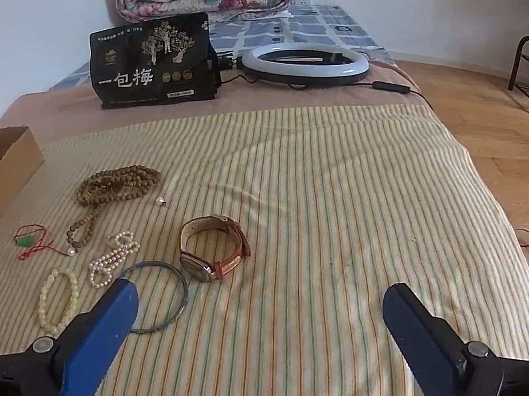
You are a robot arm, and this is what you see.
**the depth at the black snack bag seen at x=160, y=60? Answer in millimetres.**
Somewhere near 466 millimetres.

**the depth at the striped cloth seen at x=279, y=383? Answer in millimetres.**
Somewhere near 176 millimetres.

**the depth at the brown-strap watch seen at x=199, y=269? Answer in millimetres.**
Somewhere near 236 millimetres.

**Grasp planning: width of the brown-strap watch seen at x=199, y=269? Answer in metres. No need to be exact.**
The brown-strap watch seen at x=199, y=269: about 0.06 metres.

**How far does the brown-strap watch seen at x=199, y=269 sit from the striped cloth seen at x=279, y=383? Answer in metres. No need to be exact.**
Approximately 0.11 metres.

